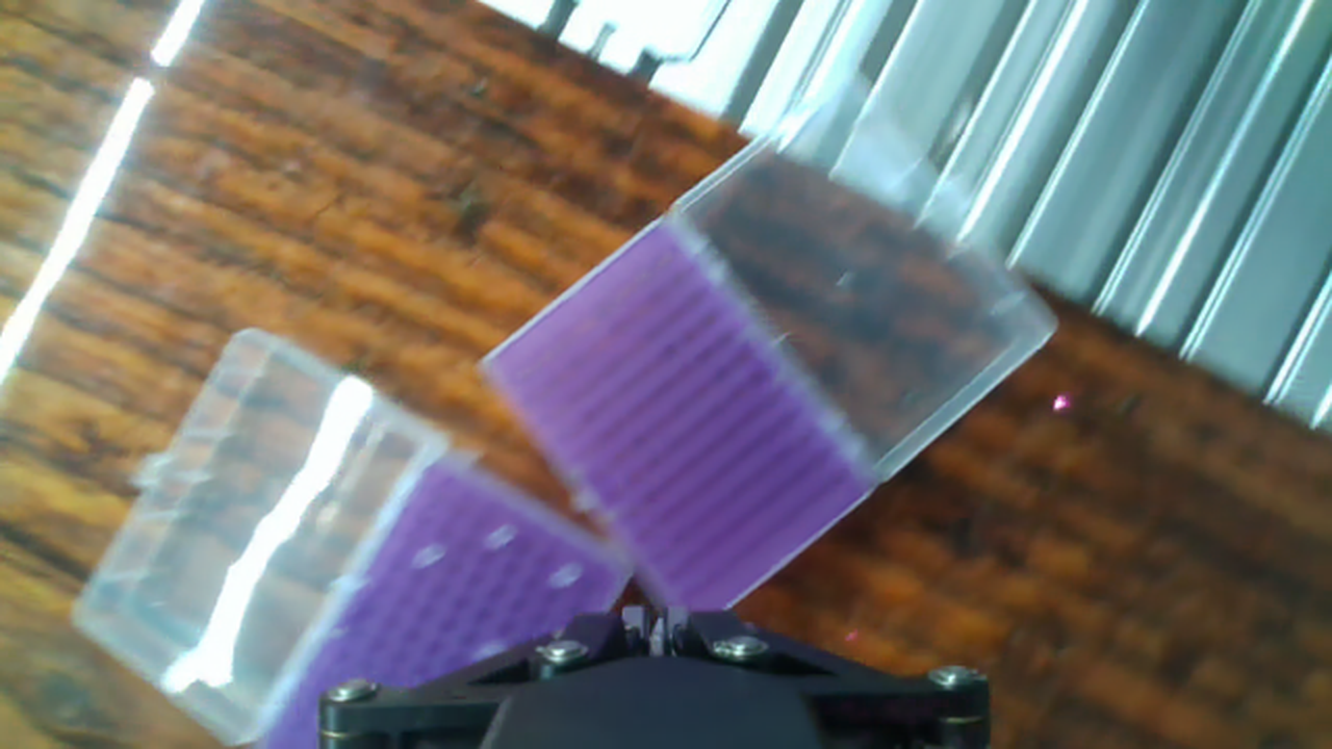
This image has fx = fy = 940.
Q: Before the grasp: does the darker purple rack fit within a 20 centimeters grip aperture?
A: Yes.
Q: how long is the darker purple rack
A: 17.4 centimeters.
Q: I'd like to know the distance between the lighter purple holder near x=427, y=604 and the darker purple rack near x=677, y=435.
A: 10.5 centimeters.
